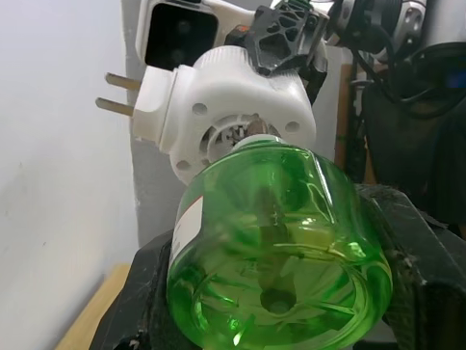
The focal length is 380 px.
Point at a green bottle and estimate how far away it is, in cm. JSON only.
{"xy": [279, 278], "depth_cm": 6.9}
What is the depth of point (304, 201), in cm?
7.1
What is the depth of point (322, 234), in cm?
6.5
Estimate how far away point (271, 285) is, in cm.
7.0
